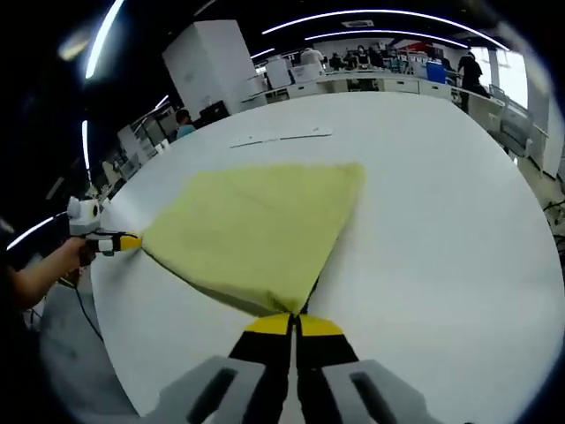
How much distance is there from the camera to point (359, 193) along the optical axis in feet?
0.698

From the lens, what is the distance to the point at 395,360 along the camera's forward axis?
9.0 cm

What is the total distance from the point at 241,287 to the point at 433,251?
182 millimetres

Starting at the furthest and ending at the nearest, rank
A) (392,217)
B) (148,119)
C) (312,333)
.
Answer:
(148,119) → (392,217) → (312,333)

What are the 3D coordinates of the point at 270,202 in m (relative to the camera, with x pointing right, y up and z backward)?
(-0.024, 0.030, -0.224)

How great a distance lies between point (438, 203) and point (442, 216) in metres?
0.022

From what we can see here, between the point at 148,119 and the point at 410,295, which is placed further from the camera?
the point at 148,119

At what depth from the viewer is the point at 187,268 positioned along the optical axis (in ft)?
0.631

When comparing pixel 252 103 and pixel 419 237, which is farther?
pixel 252 103

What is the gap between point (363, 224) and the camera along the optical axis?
7.09 inches

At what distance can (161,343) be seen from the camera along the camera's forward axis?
0.464ft

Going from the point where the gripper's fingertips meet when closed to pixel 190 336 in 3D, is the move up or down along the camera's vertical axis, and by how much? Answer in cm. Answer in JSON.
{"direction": "down", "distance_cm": 5.4}

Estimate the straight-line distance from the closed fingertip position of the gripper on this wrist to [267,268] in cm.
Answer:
4.9

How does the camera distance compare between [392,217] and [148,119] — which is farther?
[148,119]

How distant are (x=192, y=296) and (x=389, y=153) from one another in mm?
346

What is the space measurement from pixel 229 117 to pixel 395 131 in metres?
1.068

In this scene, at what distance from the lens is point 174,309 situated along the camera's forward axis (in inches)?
6.69

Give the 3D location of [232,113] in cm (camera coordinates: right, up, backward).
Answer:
(-82.9, 162.9, -220.2)

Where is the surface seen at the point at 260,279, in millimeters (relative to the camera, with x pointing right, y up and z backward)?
(-26, -45, -154)

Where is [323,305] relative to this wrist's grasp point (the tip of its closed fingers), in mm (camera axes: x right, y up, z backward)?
(15, -7, -11)

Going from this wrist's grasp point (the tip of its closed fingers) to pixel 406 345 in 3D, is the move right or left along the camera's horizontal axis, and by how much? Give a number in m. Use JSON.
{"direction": "right", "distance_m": 0.073}

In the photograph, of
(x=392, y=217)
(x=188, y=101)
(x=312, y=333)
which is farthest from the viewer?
(x=188, y=101)

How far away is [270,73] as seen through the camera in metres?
1.693

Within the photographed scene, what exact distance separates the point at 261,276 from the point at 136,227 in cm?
43.5

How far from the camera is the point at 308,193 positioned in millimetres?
216

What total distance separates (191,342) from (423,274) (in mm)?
225

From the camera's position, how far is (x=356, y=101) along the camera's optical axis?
54.7cm
